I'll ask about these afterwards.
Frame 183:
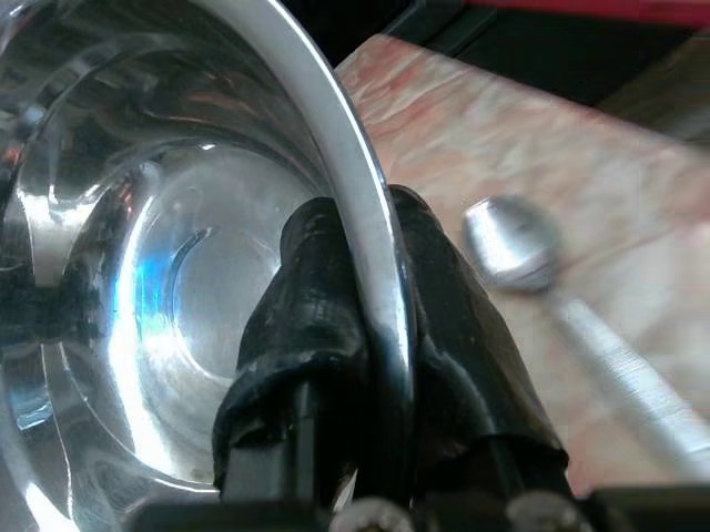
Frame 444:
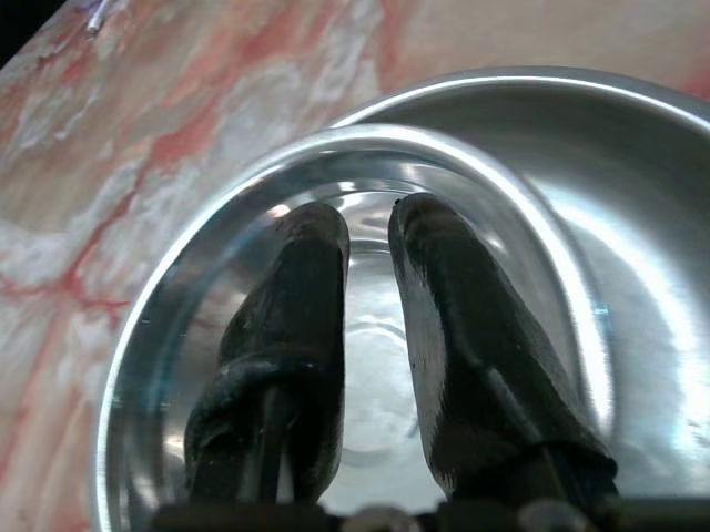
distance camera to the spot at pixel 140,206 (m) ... 0.30
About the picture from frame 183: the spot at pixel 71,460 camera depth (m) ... 0.13
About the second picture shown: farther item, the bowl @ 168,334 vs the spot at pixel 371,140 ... bowl @ 168,334
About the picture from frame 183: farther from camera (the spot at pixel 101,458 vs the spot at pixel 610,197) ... spot at pixel 610,197
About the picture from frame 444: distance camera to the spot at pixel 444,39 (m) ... 0.21
